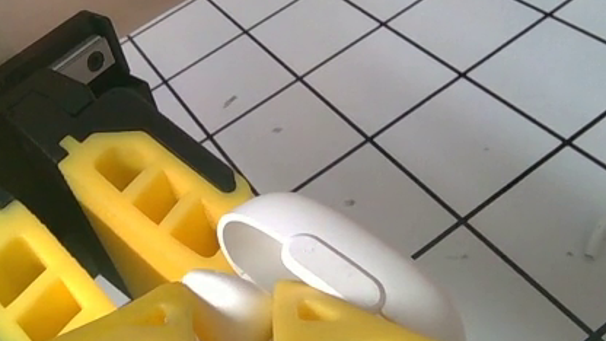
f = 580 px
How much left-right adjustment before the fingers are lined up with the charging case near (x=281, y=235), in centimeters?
right by 0.8 cm
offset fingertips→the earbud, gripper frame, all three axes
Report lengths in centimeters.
left by 0.0 cm, then up by 0.6 cm, then back by 0.4 cm
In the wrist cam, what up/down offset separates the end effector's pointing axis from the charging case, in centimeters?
up by 1.4 cm
